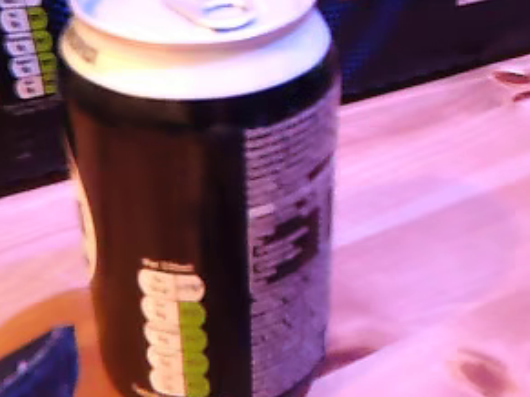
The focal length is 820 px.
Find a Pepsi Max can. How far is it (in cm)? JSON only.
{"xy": [199, 70], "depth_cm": 16.4}
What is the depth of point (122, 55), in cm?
16.5
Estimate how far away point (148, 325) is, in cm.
19.7
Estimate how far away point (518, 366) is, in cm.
24.2
